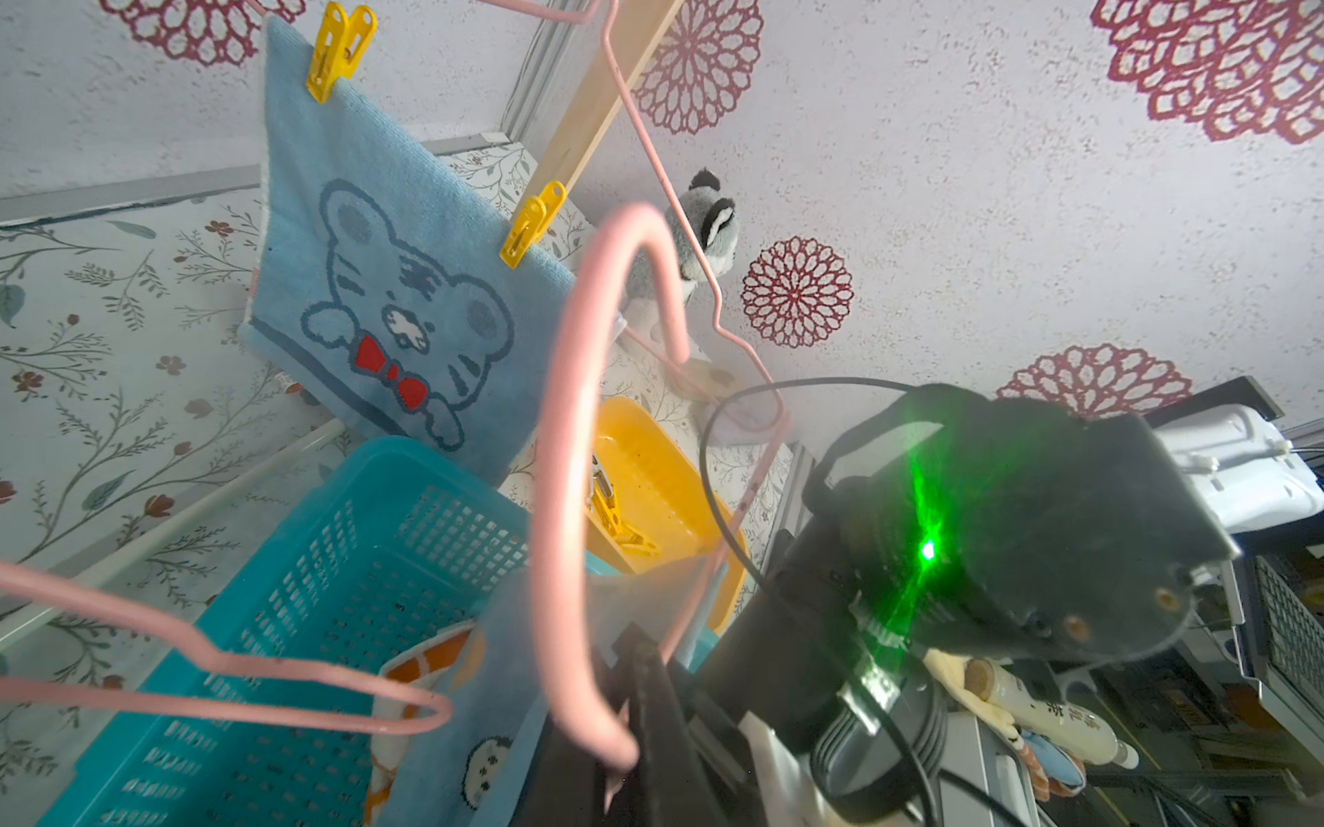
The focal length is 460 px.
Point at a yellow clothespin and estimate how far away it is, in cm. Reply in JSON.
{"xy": [540, 211], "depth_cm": 25.4}
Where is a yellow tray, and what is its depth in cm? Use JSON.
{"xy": [655, 477], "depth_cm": 58.3}
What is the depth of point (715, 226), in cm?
55.8
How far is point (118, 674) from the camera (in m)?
0.27
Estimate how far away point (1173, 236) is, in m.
0.53
